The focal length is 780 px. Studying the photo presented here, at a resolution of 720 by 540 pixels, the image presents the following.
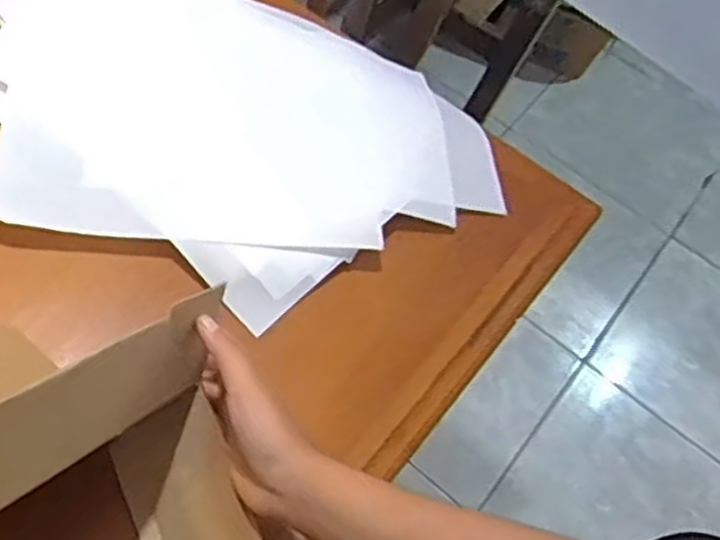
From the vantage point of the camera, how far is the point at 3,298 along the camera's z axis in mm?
609

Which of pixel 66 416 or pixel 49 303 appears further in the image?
pixel 49 303

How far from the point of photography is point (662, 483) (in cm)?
150.4

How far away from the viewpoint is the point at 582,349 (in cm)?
158.3

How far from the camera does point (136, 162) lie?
672 millimetres

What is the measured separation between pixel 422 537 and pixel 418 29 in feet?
4.695

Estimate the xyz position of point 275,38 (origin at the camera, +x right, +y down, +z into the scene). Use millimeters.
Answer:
(-89, -236, 793)

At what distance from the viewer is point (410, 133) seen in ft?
2.533

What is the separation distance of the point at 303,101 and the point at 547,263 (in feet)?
0.869

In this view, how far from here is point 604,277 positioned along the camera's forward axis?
1.691m

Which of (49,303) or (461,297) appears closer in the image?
(49,303)

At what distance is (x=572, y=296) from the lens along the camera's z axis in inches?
64.92

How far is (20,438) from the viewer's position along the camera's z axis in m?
0.434

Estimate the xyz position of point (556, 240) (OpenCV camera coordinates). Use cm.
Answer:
(16.5, -2.8, 76.9)

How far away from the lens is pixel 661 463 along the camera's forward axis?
1522 mm

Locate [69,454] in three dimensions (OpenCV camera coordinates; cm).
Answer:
(-17.4, 11.1, 44.6)

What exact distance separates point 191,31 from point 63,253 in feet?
0.957

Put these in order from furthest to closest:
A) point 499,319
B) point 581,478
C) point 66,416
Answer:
point 581,478, point 499,319, point 66,416

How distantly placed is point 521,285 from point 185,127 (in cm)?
33.5

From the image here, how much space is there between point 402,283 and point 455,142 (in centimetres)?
16.1

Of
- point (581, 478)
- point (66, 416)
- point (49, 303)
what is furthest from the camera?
point (581, 478)

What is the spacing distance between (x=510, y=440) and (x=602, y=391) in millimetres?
195

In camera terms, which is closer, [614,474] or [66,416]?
[66,416]
